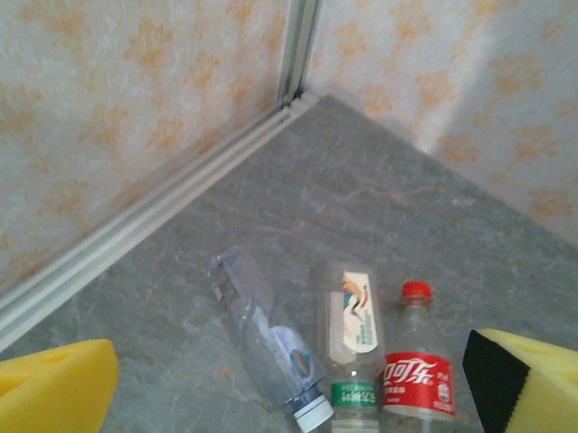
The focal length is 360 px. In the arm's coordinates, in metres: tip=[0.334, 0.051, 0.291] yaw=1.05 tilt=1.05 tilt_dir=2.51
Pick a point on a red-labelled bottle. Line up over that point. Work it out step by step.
Red-labelled bottle: at (418, 374)
Spot straight below the gripper: (234, 422)
Gap right in the image ~ 0.155 m
Gap up in the image ~ 0.035 m
Image right, in the arm's axes = (cos(yaw), sin(yaw)) = (cos(1.05), sin(1.05)) = (0.498, 0.867)
Image up, in the arm's axes = (-sin(yaw), cos(yaw)) = (-0.867, 0.498)
Move = gap right * image right + gap up * image up = 0.155 * (0.498, 0.867) + 0.035 * (-0.867, 0.498) = (0.047, 0.152) m
Goal = tip + move = (0.334, 0.051) + (0.047, 0.152) = (0.381, 0.203) m
Distance to move = sqrt(0.047**2 + 0.152**2) = 0.159 m
Lined up already (within 0.02 m)? 0.159 >= 0.02, so no
